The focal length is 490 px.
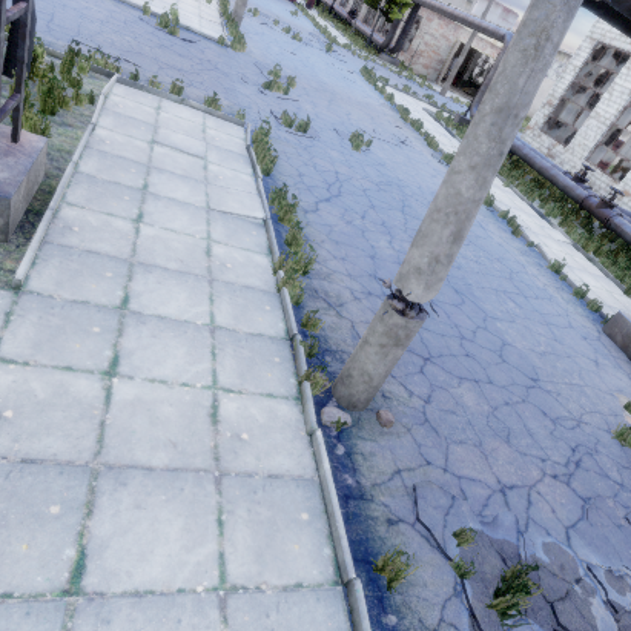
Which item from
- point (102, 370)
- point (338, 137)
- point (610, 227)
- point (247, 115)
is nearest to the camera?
point (102, 370)

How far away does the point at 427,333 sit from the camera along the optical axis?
792cm

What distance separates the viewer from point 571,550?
17.8ft

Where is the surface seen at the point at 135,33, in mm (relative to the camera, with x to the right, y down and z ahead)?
(-5473, -8665, 15080)

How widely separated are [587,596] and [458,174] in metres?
4.47

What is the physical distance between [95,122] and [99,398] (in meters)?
6.20

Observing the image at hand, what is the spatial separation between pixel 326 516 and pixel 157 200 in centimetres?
550

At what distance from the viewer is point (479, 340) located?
8.49m

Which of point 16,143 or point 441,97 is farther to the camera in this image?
point 441,97

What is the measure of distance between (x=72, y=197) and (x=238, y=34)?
57.2 feet

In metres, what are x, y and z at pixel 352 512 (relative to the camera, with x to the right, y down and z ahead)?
(0.36, 1.86, 4.69)

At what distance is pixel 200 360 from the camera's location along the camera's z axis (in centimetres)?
544

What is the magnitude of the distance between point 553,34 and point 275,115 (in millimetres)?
11109

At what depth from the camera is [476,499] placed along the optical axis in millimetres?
5460

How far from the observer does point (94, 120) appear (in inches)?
343

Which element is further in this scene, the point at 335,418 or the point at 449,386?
the point at 449,386

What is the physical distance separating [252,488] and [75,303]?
2.77 metres

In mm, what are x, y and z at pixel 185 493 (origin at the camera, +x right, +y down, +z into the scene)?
(-1082, 1481, 4169)

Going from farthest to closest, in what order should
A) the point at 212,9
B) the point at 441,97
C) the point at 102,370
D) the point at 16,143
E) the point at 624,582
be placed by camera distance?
1. the point at 441,97
2. the point at 212,9
3. the point at 16,143
4. the point at 624,582
5. the point at 102,370

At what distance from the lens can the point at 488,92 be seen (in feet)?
14.1

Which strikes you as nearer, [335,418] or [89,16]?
[335,418]

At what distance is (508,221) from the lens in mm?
15361

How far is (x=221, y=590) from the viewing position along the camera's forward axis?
146 inches
